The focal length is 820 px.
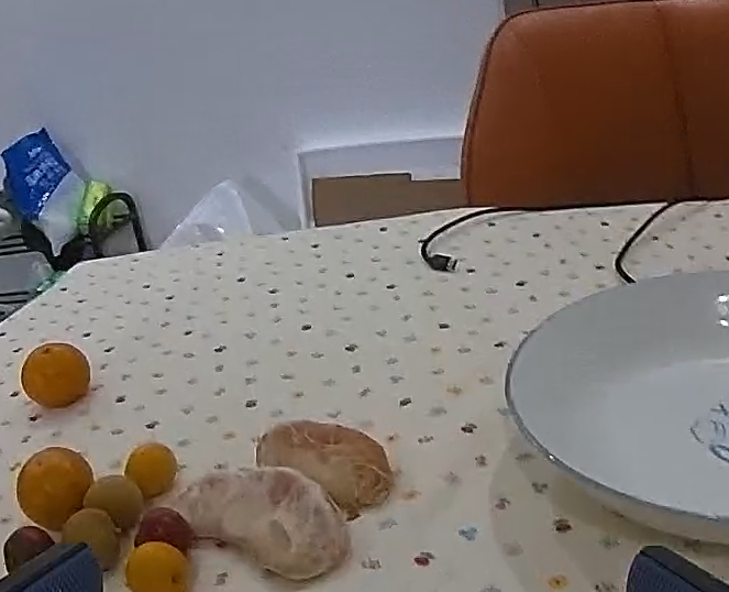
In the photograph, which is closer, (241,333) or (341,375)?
(341,375)

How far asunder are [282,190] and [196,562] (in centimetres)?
171.5

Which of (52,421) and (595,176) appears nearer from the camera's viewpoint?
(52,421)

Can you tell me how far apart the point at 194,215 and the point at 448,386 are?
1.524 meters

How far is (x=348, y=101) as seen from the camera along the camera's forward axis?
1.870 meters

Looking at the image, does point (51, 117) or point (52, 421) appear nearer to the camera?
point (52, 421)

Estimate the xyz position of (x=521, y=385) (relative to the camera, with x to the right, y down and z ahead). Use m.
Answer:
(0.067, 0.038, 0.344)

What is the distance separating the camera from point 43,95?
203.5 cm

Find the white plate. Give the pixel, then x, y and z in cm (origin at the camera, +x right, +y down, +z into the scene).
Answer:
[623,342], at (12.8, 2.2, 39.2)

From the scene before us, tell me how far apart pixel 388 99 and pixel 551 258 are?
1.354m

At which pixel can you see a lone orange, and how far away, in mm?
(54, 375), 466 mm

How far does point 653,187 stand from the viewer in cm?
75.2

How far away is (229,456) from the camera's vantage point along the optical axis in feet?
1.305

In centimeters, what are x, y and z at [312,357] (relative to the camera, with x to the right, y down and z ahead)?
(-3.0, 3.6, 48.3)

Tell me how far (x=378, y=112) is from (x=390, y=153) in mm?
99

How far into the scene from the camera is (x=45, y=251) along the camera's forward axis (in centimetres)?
205.6

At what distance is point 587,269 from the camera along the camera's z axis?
53.6 centimetres

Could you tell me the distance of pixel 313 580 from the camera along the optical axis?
0.985 ft

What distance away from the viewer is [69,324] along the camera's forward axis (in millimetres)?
603
